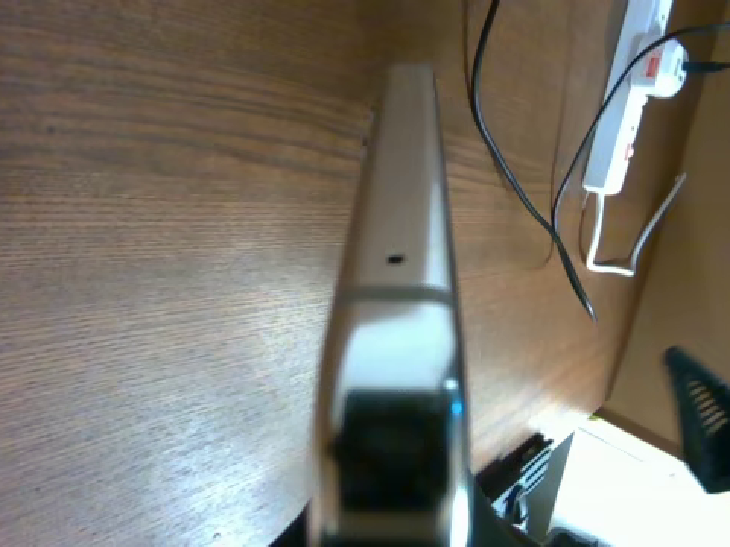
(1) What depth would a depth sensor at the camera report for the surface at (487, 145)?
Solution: Around 35.3 centimeters
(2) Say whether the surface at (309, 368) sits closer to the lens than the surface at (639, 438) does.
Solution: Yes
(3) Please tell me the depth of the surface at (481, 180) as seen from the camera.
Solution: Around 36.1 centimeters
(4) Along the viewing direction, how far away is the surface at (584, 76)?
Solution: Around 43.4 centimeters
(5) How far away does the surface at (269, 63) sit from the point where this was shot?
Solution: Around 21.7 centimeters
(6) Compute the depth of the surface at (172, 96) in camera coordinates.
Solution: Around 19.3 centimeters
